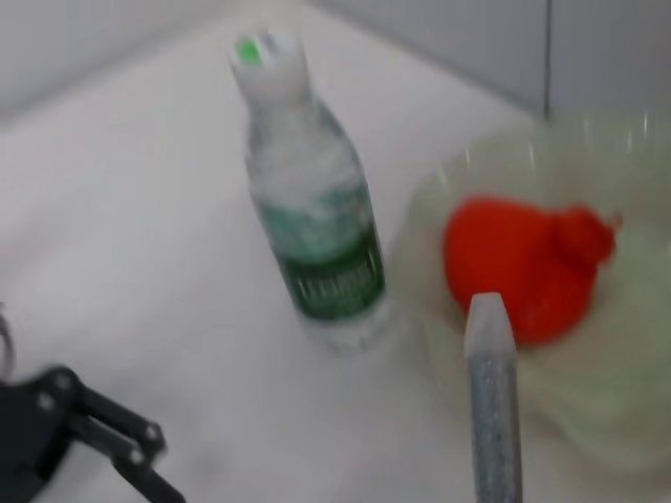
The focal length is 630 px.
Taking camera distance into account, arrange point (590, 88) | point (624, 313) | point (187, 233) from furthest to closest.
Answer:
point (187, 233) → point (590, 88) → point (624, 313)

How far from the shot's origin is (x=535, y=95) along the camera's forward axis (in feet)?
1.581

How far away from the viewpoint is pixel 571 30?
0.417 metres

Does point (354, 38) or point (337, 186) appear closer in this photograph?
point (337, 186)

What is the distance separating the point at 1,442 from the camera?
245 mm

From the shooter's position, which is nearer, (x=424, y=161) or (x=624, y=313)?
(x=624, y=313)

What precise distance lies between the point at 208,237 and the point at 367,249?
18.5cm

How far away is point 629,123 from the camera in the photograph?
383mm

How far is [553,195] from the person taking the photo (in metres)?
0.397

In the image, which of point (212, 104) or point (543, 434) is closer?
point (543, 434)

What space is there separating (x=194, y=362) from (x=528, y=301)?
0.206 metres

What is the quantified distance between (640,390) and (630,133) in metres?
0.153

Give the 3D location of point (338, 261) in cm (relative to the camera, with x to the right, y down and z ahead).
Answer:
(-0.2, 0.4, 32.4)

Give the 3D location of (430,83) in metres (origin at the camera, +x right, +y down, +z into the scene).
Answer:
(0.076, -0.148, 0.555)

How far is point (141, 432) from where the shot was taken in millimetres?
265

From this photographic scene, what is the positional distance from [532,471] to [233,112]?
41.5cm

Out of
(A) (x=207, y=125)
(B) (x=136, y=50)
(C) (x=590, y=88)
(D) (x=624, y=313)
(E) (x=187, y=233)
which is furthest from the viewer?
(B) (x=136, y=50)

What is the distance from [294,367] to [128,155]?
11.84 inches

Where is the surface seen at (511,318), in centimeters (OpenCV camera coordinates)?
(8.6, 3.3, 32.7)

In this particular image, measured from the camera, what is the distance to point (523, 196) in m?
0.395

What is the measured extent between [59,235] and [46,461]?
0.997 ft

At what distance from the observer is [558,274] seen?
32.7 cm

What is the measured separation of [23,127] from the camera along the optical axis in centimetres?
65.1
